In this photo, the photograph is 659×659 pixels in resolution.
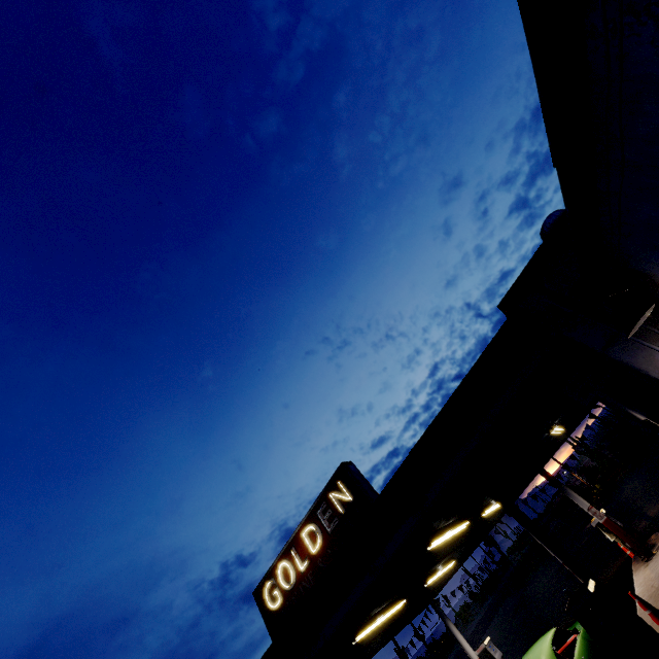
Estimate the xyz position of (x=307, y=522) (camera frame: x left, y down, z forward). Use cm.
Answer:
(65, 565, 965)

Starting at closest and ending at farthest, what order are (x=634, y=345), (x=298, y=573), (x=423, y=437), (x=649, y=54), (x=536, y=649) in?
(x=649, y=54)
(x=634, y=345)
(x=423, y=437)
(x=536, y=649)
(x=298, y=573)

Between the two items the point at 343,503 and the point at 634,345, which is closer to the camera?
the point at 634,345

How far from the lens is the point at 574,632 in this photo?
25.2 ft

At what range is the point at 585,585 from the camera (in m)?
6.27

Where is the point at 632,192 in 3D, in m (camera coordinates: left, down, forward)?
(-2.51, -1.14, 2.73)

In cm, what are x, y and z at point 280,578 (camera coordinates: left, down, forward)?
(145, 738, 977)

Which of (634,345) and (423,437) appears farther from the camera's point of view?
(423,437)

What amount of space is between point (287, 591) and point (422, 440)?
727 cm

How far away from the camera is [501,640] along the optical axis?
69.9ft

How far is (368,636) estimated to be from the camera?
11.1 meters

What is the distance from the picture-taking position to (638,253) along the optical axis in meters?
3.55

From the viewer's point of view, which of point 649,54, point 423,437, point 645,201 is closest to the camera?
point 649,54

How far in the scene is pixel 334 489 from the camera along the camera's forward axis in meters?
9.33

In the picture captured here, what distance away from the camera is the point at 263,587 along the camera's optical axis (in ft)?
33.3

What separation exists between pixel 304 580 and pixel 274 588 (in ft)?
4.31

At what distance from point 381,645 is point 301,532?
28.7ft

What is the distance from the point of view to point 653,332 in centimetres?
435

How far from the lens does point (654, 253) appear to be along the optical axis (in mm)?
3383

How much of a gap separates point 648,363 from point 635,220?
2.34 meters

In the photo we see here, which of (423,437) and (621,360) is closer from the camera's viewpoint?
(621,360)

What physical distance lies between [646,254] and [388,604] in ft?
39.2

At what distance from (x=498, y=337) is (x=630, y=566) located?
14362 mm
